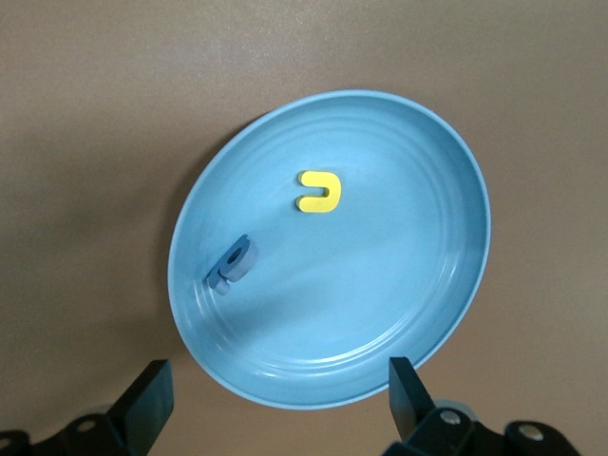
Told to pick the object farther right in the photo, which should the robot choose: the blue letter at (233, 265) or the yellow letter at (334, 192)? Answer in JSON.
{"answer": "the yellow letter"}
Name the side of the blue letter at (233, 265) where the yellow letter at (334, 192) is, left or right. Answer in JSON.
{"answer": "right"}
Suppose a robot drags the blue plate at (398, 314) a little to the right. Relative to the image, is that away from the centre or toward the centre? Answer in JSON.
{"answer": "away from the centre"}
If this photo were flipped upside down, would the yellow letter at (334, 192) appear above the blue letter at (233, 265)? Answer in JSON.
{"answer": "no"}
